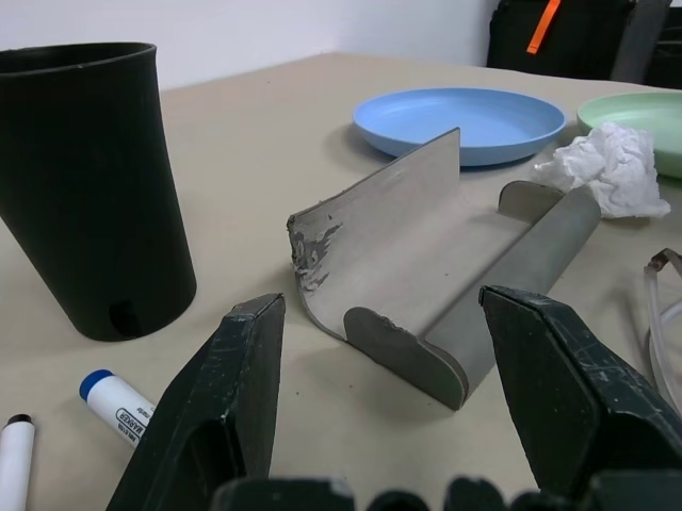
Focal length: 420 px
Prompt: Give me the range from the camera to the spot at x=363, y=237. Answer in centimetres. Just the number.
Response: 21.6

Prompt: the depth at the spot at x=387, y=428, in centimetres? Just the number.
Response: 14.3

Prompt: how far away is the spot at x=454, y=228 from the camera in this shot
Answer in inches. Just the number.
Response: 9.6

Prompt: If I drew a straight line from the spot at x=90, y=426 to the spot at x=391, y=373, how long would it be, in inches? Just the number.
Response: 4.4

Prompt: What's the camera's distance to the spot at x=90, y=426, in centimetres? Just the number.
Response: 14.8

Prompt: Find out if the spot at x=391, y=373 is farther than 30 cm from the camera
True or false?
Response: false

